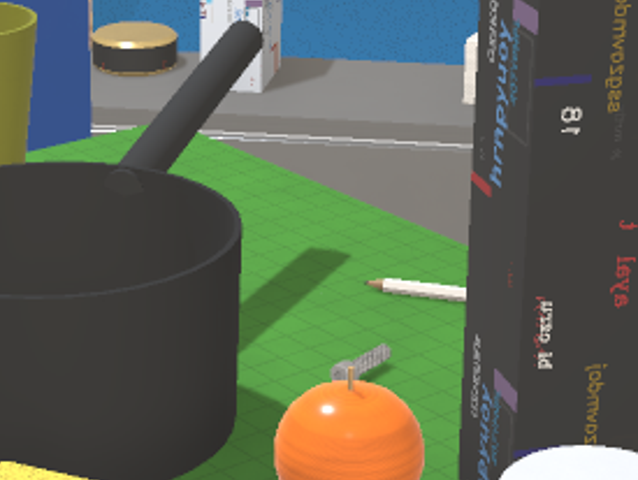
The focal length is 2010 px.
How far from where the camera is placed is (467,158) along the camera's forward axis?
183.1cm

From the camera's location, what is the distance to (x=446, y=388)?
3.156 feet

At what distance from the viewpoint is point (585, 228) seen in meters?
0.781

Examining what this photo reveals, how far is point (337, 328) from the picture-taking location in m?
1.025
